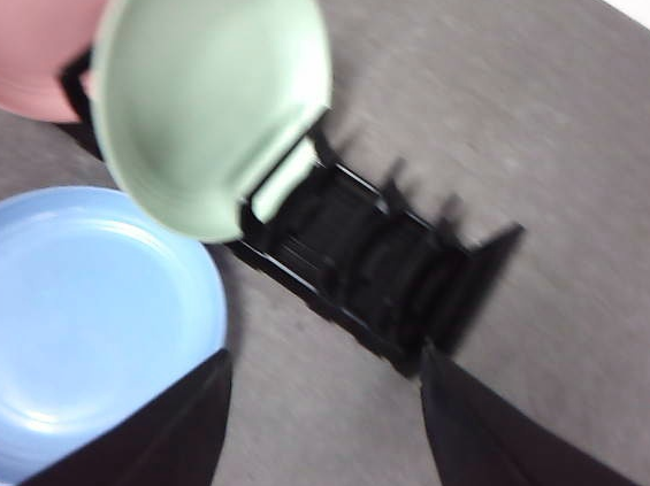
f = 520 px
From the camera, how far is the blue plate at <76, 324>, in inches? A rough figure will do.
Somewhere near 14 inches.
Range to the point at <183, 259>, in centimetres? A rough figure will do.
38 centimetres, roughly.
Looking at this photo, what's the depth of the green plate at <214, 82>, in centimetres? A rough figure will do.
That's 36 centimetres.
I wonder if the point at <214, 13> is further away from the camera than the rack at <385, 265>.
No.
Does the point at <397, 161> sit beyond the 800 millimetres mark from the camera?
No.
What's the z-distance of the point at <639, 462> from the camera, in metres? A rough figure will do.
Somewhere near 0.40 metres.
